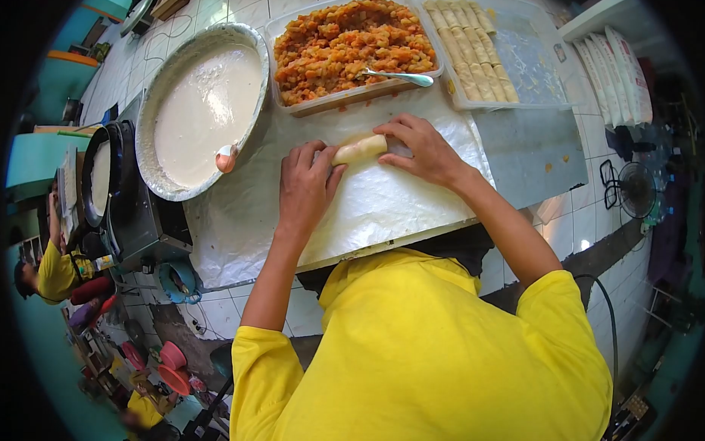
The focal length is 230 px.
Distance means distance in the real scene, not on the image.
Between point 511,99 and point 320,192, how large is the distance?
1.266 feet

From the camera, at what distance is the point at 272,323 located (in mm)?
336

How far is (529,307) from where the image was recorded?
0.237 m

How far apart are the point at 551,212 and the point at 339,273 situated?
3.417ft

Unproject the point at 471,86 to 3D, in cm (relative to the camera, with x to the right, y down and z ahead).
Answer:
(20.5, -23.6, 31.8)

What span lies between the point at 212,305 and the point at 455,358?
155.2cm

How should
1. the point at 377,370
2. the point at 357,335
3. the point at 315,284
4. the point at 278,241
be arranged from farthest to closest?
the point at 315,284 → the point at 278,241 → the point at 357,335 → the point at 377,370

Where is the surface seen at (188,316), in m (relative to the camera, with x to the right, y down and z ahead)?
(-1.178, 0.675, 1.253)

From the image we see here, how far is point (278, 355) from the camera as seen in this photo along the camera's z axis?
1.028ft

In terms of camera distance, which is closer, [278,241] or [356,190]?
[278,241]

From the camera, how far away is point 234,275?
16.85 inches

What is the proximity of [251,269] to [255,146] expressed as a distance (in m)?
0.233

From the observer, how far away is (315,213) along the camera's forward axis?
332 mm

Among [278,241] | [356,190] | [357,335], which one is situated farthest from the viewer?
[356,190]

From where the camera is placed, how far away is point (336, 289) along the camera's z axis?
46.7 centimetres

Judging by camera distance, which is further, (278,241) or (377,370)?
(278,241)

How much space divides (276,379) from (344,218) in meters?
0.279

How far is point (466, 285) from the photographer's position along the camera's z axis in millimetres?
364

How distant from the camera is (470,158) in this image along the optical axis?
1.152 feet

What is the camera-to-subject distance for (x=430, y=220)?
0.378m

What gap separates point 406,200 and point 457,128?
0.516 ft

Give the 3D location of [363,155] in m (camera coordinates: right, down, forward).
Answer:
(0.017, -0.103, 0.358)
